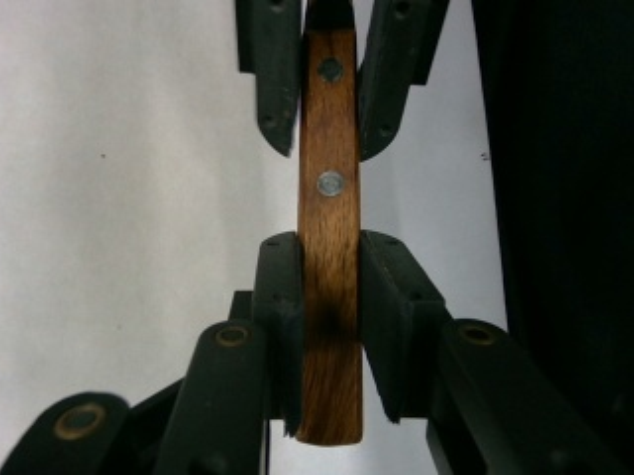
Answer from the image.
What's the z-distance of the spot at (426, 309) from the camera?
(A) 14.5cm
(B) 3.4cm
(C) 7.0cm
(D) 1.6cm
C
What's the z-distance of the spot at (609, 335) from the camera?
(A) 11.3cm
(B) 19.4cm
B
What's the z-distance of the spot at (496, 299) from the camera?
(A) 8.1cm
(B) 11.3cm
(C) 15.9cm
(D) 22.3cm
C
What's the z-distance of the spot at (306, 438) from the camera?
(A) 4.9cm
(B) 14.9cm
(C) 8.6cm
C
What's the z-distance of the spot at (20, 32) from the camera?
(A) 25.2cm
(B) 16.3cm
B
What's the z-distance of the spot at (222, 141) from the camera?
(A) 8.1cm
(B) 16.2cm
B
